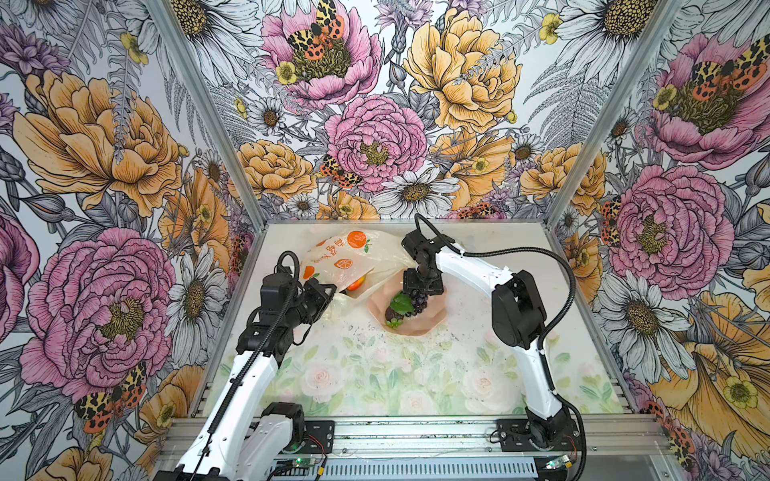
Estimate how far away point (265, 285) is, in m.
0.58
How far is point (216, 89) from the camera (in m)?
0.89
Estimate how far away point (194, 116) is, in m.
0.88
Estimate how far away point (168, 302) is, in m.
0.77
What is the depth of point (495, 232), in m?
1.21
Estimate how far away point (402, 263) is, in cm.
95.1
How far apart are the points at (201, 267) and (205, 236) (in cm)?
9.8
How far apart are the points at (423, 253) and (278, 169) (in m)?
0.68
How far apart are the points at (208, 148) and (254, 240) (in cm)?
41.3
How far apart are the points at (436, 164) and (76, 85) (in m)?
0.90
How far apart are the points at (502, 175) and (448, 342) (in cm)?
63.8
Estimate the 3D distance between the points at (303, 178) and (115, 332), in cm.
71.2
